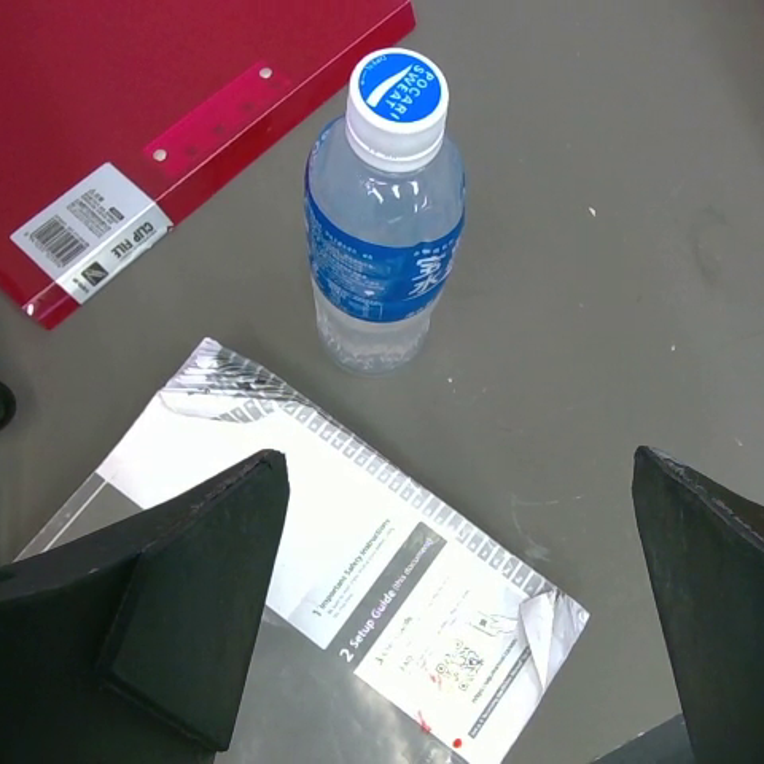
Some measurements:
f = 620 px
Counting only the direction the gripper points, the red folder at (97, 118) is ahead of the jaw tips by 0.28m.
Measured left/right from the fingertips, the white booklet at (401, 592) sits 0.03m left.
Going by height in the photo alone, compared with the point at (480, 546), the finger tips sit higher.
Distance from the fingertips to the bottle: 0.10m.
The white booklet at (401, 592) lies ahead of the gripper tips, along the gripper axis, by 0.04m.
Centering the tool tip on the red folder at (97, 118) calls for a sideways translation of 0.22m left.
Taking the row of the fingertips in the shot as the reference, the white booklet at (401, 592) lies below it.
